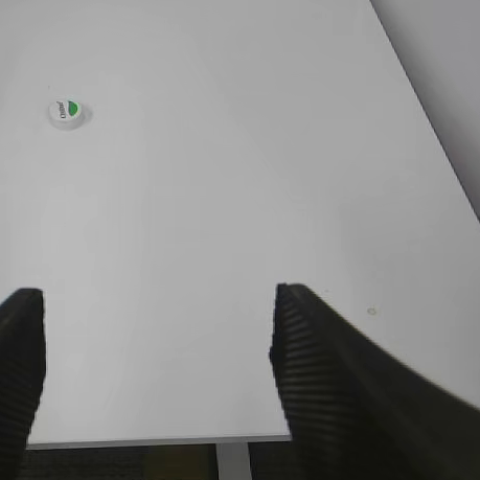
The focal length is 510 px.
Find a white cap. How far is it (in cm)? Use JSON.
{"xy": [66, 115], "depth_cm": 48.9}
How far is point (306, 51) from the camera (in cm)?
58.4
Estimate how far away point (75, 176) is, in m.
0.450
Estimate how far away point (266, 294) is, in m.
0.395
